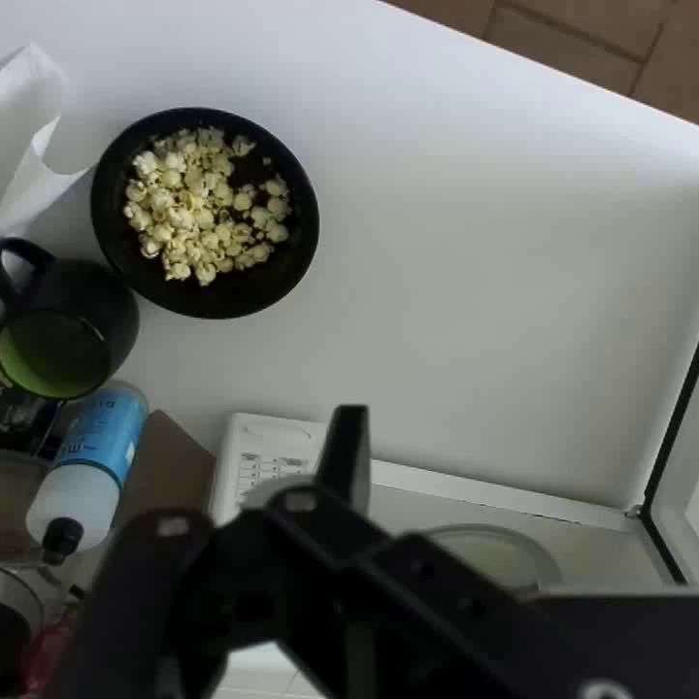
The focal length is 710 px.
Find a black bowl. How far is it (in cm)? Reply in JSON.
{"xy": [248, 289], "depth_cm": 64.8}
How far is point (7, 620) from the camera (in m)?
0.552
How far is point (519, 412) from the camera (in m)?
0.801
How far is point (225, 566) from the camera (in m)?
0.109
